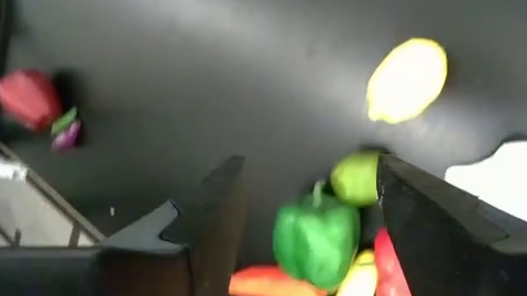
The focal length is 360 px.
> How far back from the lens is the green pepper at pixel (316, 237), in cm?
29.4 centimeters
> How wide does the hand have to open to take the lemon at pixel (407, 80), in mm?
50 millimeters
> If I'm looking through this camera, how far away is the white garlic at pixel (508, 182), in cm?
24.3 centimeters
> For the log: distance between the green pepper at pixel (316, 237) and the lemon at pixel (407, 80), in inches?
5.7 inches
